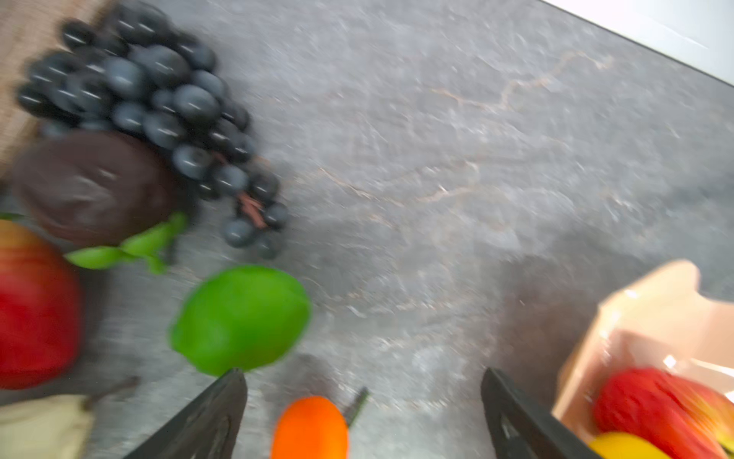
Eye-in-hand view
If the lemon were moved across to the opposite side of the gripper, which way would it go in the image, left or right? Left.
With the camera held level facing north, which way from centre lies the lemon, east or west? East.
Would shifting the wrinkled dark brown fruit at (93, 184) to the right, in the camera's view, reduce its clearance from the red fruit at (653, 405)? Yes.
If someone pokes the right side of the wrinkled dark brown fruit at (93, 184) from the camera's perspective, does it slide farther or closer with respect to the red fruit at (653, 405)? Farther.
